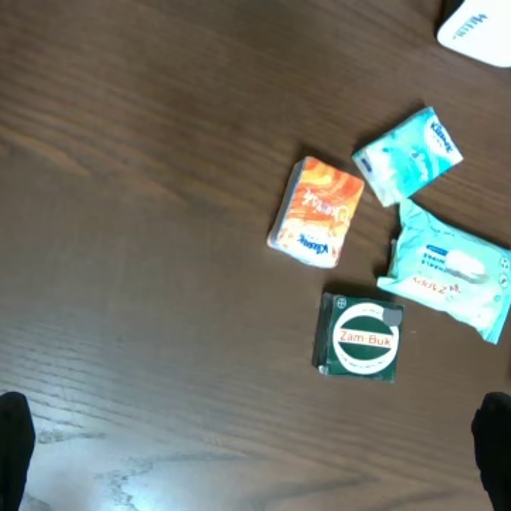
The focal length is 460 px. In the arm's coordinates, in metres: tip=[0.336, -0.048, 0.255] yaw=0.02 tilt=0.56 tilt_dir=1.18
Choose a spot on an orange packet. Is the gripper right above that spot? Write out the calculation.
Orange packet: at (322, 193)
Where the gripper would land: (162, 318)
Gap right in the image ~ 0.116 m
Gap up in the image ~ 0.096 m
Image right, in the arm's axes = (cos(yaw), sin(yaw)) = (cos(0.02), sin(0.02)) = (1.000, 0.020)
Image up, in the arm's axes = (-sin(yaw), cos(yaw)) = (-0.020, 1.000)
Move = gap right * image right + gap up * image up = 0.116 * (1.000, 0.020) + 0.096 * (-0.020, 1.000) = (0.114, 0.098) m
New position = tip + move = (0.336, -0.048) + (0.114, 0.098) = (0.450, 0.050) m
Distance to move = sqrt(0.114**2 + 0.098**2) = 0.150 m
Lined up (within 0.02 m)? 0.150 >= 0.02, so no
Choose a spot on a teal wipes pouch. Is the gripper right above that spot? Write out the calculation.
Teal wipes pouch: at (454, 271)
Where the gripper would land: (162, 318)
Gap right in the image ~ 0.228 m
Gap up in the image ~ 0.038 m
Image right, in the arm's axes = (cos(yaw), sin(yaw)) = (cos(0.02), sin(0.02)) = (1.000, 0.020)
Image up, in the arm's axes = (-sin(yaw), cos(yaw)) = (-0.020, 1.000)
Move = gap right * image right + gap up * image up = 0.228 * (1.000, 0.020) + 0.038 * (-0.020, 1.000) = (0.227, 0.043) m
New position = tip + move = (0.336, -0.048) + (0.227, 0.043) = (0.563, -0.005) m
Distance to move = sqrt(0.227**2 + 0.043**2) = 0.231 m
Lined up (within 0.02 m)? 0.231 >= 0.02, so no
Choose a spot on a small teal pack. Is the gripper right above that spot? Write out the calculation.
Small teal pack: at (405, 161)
Where the gripper would land: (162, 318)
Gap right in the image ~ 0.185 m
Gap up in the image ~ 0.126 m
Image right, in the arm's axes = (cos(yaw), sin(yaw)) = (cos(0.02), sin(0.02)) = (1.000, 0.020)
Image up, in the arm's axes = (-sin(yaw), cos(yaw)) = (-0.020, 1.000)
Move = gap right * image right + gap up * image up = 0.185 * (1.000, 0.020) + 0.126 * (-0.020, 1.000) = (0.182, 0.130) m
New position = tip + move = (0.336, -0.048) + (0.182, 0.130) = (0.518, 0.082) m
Distance to move = sqrt(0.182**2 + 0.130**2) = 0.224 m
Lined up (within 0.02 m)? 0.224 >= 0.02, so no
